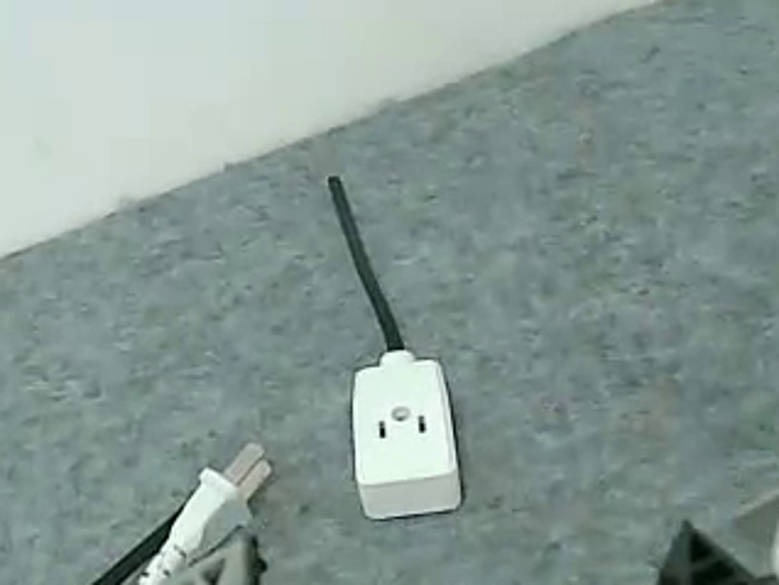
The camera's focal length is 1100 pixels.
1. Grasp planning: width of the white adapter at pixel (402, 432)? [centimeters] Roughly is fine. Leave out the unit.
3
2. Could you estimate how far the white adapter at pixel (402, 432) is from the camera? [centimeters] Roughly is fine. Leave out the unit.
33
